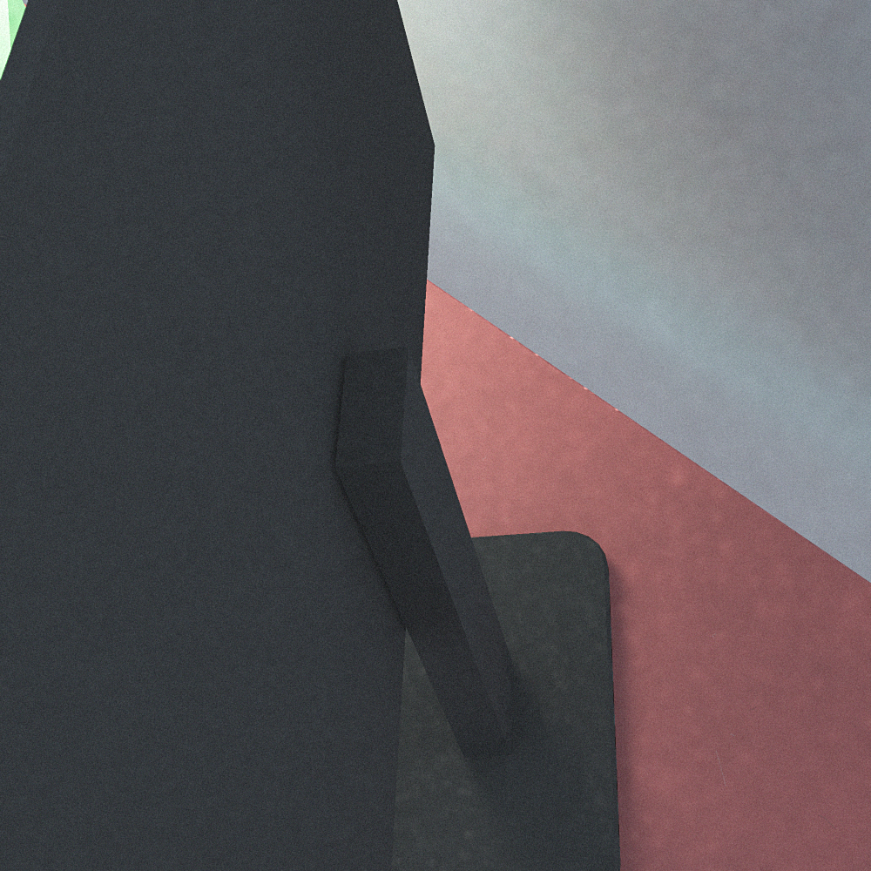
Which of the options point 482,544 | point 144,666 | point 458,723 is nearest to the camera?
point 144,666

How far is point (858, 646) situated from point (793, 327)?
0.190 m

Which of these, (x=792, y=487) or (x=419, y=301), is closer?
(x=419, y=301)

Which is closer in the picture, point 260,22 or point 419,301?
point 260,22

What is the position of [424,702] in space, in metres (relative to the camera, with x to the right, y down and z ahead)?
(-0.006, 0.146, 0.741)

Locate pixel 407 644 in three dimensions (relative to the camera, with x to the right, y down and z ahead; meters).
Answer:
(-0.016, 0.117, 0.765)

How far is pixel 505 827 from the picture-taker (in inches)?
27.22

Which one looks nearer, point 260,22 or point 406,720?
point 260,22

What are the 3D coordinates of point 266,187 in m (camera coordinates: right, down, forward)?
(-0.056, -0.083, 0.454)

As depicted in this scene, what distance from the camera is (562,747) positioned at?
71.1cm

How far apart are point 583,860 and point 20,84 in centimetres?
50.6

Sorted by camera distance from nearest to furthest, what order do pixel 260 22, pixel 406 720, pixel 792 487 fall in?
1. pixel 260 22
2. pixel 406 720
3. pixel 792 487

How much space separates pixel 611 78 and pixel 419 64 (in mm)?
204

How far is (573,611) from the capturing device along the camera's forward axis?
0.757 meters

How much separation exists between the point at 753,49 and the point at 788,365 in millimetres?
228

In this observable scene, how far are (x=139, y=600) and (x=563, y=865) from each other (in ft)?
1.359

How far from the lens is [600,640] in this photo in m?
0.743

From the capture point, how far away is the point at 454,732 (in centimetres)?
69.4

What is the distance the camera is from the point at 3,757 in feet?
0.836

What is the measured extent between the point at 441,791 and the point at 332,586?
255mm

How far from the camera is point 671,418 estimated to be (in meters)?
0.995

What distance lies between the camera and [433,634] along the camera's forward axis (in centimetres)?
60.9

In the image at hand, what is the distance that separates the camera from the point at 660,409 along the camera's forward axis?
3.279 feet
